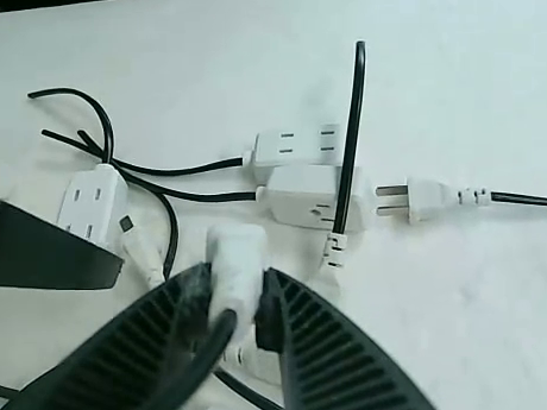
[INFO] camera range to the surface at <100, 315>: 0.26 m
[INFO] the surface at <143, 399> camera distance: 0.09 m
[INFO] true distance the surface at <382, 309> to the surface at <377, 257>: 0.03 m
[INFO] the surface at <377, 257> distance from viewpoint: 0.26 m
